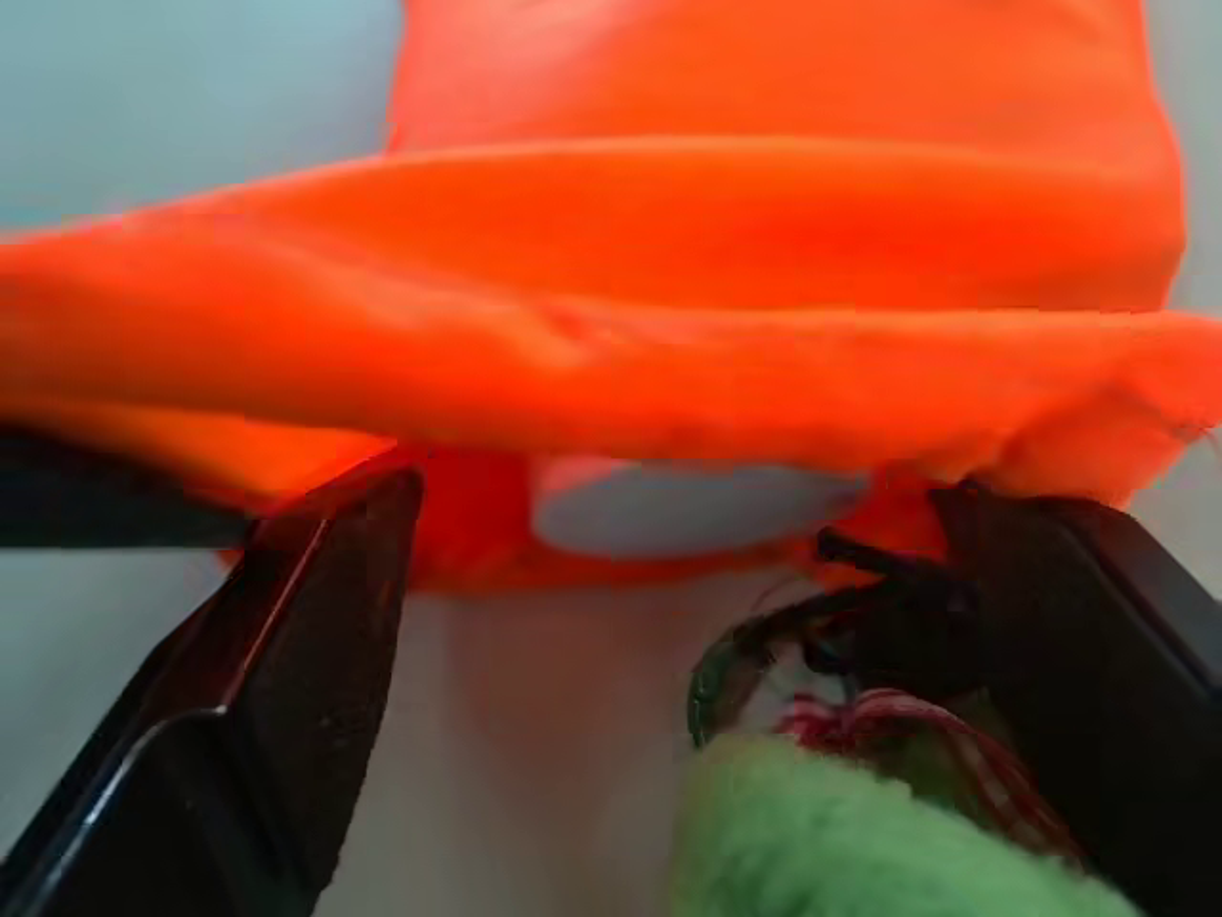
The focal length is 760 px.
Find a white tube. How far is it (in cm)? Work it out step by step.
Position in the image: (674, 507)
Edges: (531, 510), (841, 510)
Size in the image = 841 - 531 = 310 px
Real size ≈ 3.8 cm
Distance from the camera = focal length * real size / size in the image = 760 * 3.8 / 310 = 9.3 cm
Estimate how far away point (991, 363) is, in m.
0.067
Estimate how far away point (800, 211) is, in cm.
8.1
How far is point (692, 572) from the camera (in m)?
0.100
